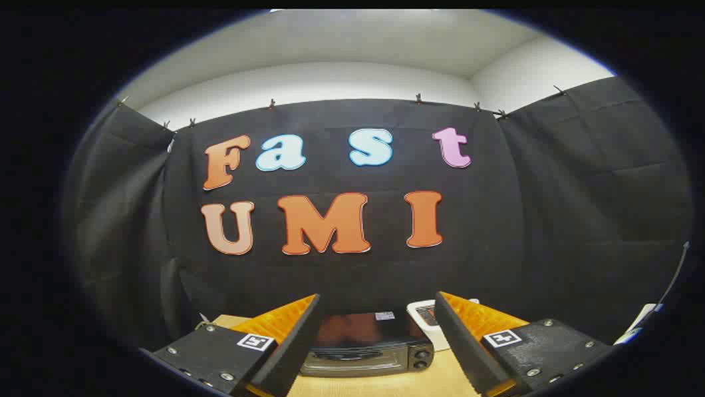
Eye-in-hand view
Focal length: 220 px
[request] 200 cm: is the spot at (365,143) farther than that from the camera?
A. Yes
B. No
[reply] B
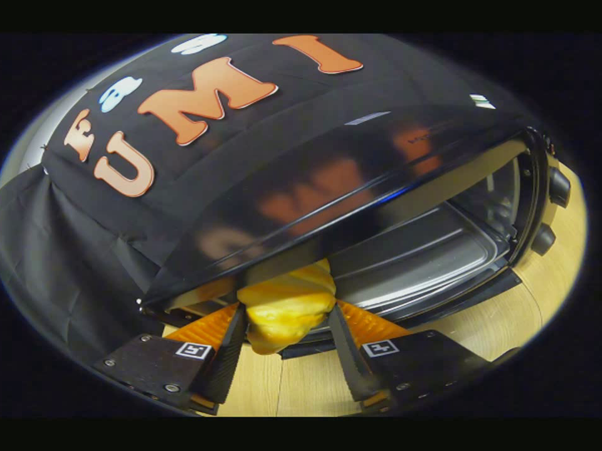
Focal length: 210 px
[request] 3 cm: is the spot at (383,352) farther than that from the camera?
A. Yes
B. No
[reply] A
